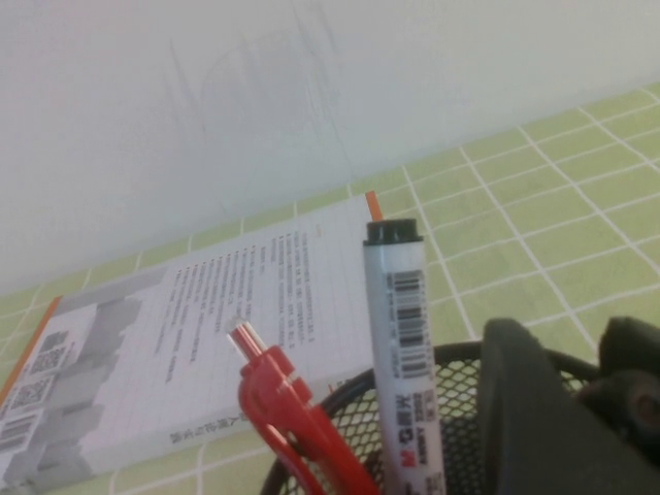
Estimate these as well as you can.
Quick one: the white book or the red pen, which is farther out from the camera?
Seen from the camera, of the red pen and the white book the further one is the white book.
